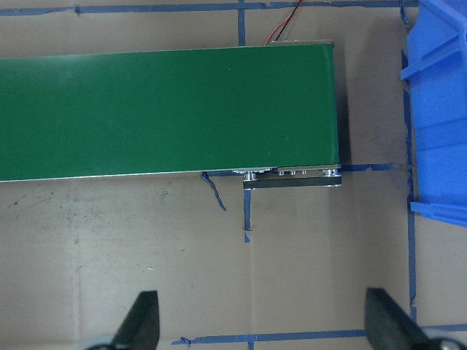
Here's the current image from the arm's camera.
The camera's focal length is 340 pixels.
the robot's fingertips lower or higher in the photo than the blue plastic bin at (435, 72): Lower.
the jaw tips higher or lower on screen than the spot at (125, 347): Higher.
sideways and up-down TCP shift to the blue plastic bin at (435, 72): Right: 9 inches and up: 6 inches.
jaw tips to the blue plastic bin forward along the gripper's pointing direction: 11 inches.
